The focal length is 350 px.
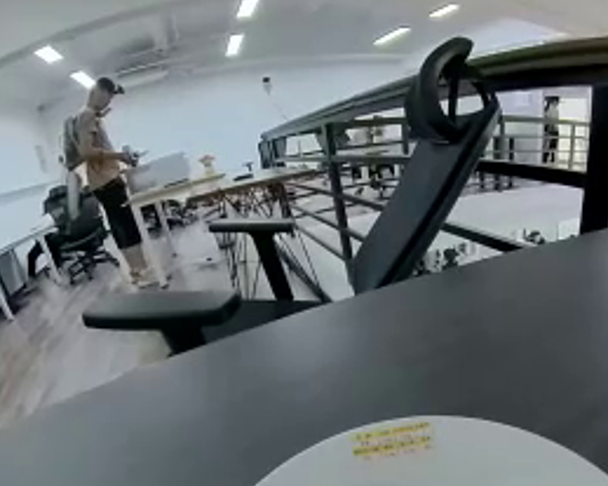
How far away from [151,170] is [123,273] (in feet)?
4.215

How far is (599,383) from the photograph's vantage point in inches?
5.16

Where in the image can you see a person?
(97,156)

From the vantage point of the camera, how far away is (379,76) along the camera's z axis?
684.1 cm

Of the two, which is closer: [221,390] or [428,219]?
[221,390]

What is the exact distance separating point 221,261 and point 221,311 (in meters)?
3.175

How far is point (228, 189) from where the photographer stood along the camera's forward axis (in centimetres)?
177.6

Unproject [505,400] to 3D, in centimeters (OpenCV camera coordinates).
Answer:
(9.6, 7.3, 14.1)

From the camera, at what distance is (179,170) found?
3604mm

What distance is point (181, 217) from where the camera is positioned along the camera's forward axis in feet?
21.903

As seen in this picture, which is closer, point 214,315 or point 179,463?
point 179,463

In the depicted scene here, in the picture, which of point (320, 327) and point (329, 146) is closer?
point (320, 327)

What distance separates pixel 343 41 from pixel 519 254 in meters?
7.412

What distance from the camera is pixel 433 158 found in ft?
2.056

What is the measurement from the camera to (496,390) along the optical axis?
149mm

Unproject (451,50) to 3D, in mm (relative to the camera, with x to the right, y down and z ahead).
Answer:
(206, -315, 534)

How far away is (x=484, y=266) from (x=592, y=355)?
0.487 ft

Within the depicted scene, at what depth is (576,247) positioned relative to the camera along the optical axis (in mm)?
305
